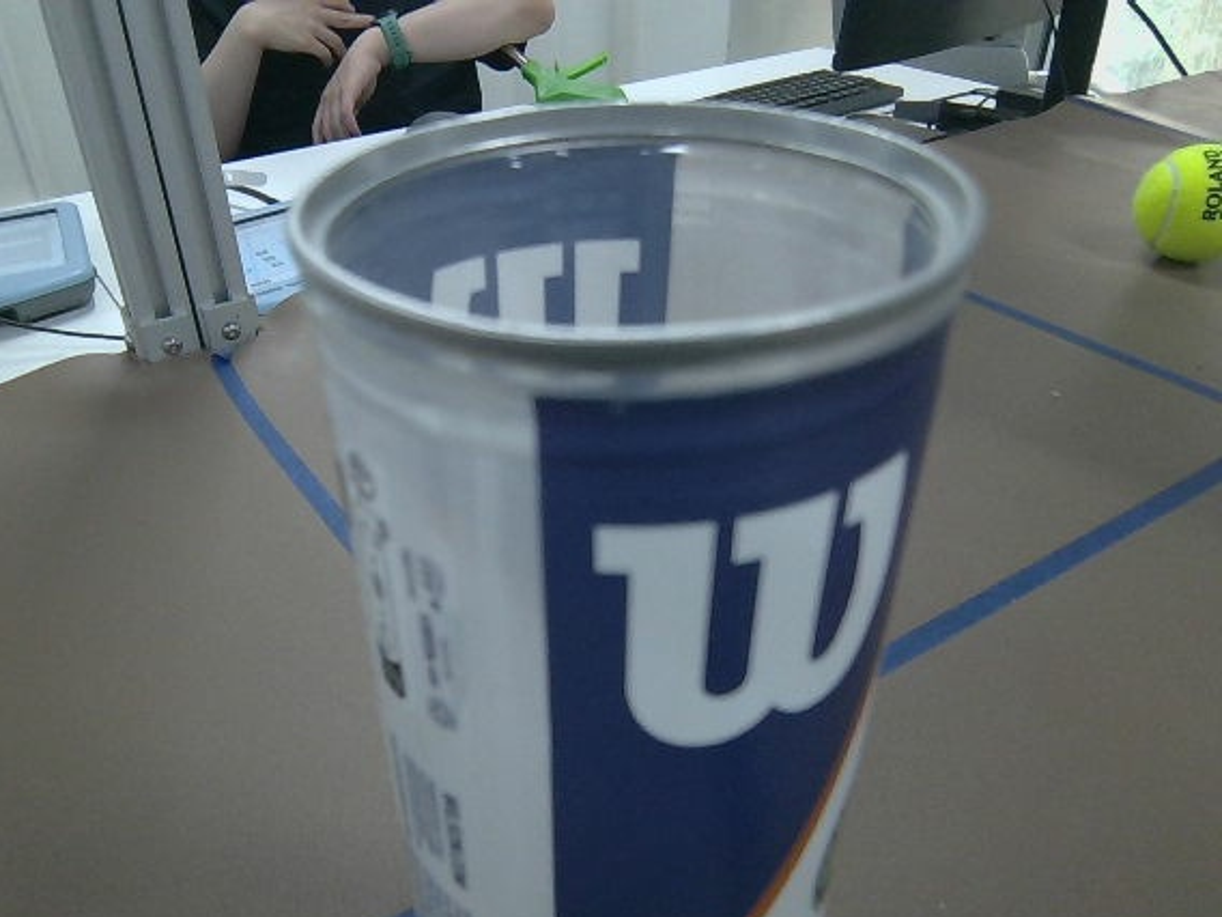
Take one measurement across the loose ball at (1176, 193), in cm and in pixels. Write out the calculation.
Actual span ≈ 6.7 cm
Edge pixels: (1176, 149), (1176, 263)
Apparent span = 263 − 149 = 114 px
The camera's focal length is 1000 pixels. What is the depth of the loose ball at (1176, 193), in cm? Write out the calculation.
Depth = focal length × actual span ÷ apparent span = 1000 × 6.7 ÷ 114 = 58.8 cm
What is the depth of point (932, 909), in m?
0.27
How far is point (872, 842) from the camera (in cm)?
28.9
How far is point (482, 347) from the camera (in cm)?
8.8
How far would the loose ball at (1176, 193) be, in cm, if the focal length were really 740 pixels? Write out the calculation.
Depth = focal length × actual span ÷ apparent span = 740 × 6.7 ÷ 114 = 43.5 cm
